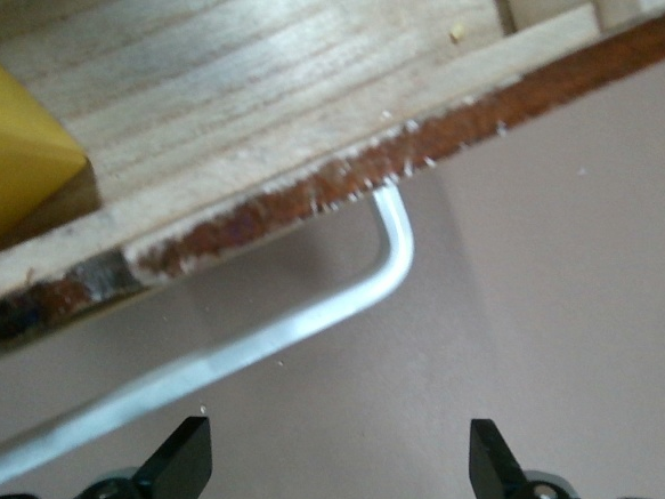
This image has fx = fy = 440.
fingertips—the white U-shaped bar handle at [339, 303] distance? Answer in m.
0.060 m
